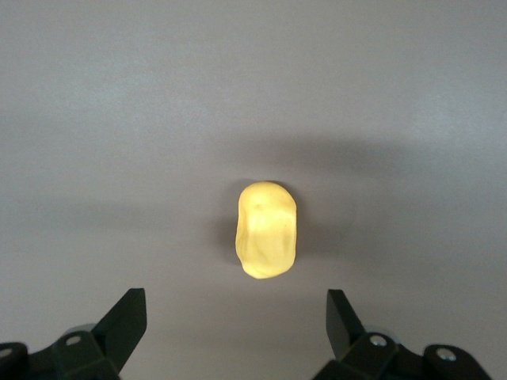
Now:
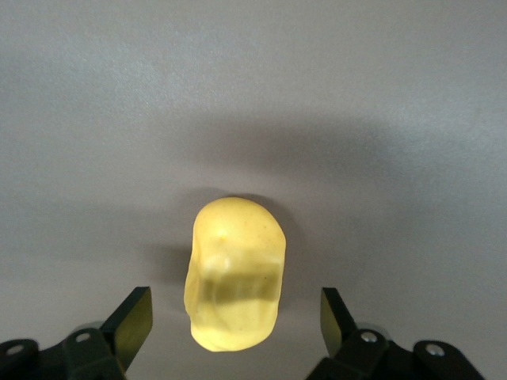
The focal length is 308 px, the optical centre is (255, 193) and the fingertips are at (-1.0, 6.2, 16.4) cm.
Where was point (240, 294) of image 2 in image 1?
[271, 238]
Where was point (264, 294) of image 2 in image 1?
[285, 236]
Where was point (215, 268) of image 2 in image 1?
[255, 223]
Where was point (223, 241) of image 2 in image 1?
[260, 207]
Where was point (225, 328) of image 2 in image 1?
[264, 259]
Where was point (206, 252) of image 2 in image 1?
[249, 213]
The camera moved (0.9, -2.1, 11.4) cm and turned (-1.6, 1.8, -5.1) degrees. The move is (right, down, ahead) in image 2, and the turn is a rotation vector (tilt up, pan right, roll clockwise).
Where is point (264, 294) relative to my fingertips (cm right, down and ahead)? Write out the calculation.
In image 1: (285, 236)
Lens distortion: small
With the camera's turn undone = (285, 236) rotated by (1.6, -1.8, 5.1) degrees = (272, 229)
Shift in y = 229 - 294 = -65 px
Pixels from centre = 229 - 193 = 36 px
Depth = (focal length * move down - pixels from centre * move ahead) / shift = (308 * (-2.1) - 36 * 11.4) / (-65) = (-646.8 - 410.4) / (-65) = -1057.2 / (-65) = 16.3 cm
Right of the camera = (x - centre x) * depth / focal length = (264 - 255) * 16.3 / 308 = 0.5 cm
Down from the camera = (y - centre y) * depth / focal length = (294 - 193) * 16.3 / 308 = 5.3 cm
Offset = (right, down, depth) - fingertips = (0.5, 5.3, 16.3) - (-1.0, 6.2, 16.4) = (1.5, -0.9, -0.1) cm
Is that point where the fingertips would close? yes
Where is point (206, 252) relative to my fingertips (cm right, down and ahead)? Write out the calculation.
In image 1: (249, 213)
Lens distortion: small
With the camera's turn undone = (249, 213) rotated by (1.6, -1.8, 5.1) degrees = (238, 203)
Shift in y = 203 - 252 = -49 px
Pixels from centre = 203 - 193 = 10 px
Depth = (focal length * move down - pixels from centre * move ahead) / shift = (308 * (-2.1) - 10 * 11.4) / (-49) = (-646.8 - 114) / (-49) = -760.8 / (-49) = 15.5 cm
Right of the camera = (x - centre x) * depth / focal length = (206 - 255) * 15.5 / 308 = -2.5 cm
Down from the camera = (y - centre y) * depth / focal length = (252 - 193) * 15.5 / 308 = 3.0 cm
Offset = (right, down, depth) - fingertips = (-2.5, 3.0, 15.5) - (-1.0, 6.2, 16.4) = (-1.5, -3.2, -0.9) cm
Is that point where the fingertips would close? no
